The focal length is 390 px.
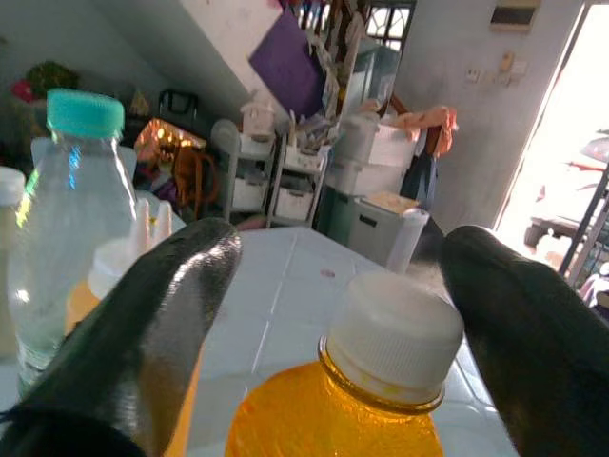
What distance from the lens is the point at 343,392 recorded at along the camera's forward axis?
0.083 meters

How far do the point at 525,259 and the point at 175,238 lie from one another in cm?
7.2

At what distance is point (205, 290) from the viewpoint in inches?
3.17

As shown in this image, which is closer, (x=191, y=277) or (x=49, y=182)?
(x=191, y=277)

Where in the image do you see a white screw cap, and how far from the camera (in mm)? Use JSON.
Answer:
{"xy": [381, 382], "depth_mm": 79}

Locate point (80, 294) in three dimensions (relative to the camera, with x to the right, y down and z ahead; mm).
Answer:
(-84, 27, 144)

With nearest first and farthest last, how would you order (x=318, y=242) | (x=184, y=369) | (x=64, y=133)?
(x=184, y=369)
(x=64, y=133)
(x=318, y=242)

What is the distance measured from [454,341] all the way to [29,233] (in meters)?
0.192

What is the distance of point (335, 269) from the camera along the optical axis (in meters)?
0.606

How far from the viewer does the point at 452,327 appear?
0.264ft

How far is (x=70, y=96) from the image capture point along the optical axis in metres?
0.172

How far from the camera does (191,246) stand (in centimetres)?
7.9

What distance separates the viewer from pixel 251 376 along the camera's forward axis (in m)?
0.338

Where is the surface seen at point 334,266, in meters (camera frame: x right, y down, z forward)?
(0.050, 0.071, 0.623)

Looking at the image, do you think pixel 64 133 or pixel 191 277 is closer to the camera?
pixel 191 277

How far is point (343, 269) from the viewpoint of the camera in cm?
61.5

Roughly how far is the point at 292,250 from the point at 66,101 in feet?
1.611

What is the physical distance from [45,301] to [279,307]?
0.297m
